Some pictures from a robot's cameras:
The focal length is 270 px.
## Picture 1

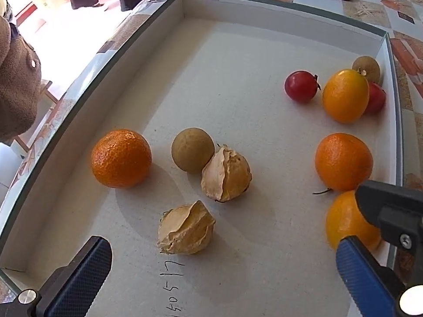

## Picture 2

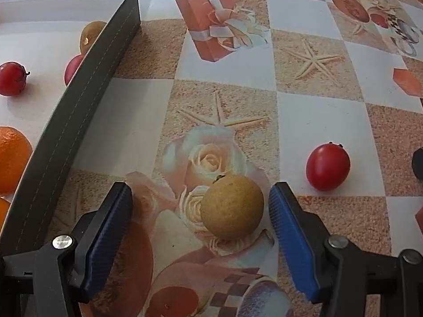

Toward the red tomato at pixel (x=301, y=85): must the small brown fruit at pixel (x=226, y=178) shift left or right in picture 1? right
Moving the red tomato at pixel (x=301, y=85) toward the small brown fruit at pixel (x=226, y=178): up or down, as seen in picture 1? down
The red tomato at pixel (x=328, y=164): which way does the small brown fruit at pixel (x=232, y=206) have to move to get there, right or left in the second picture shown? right
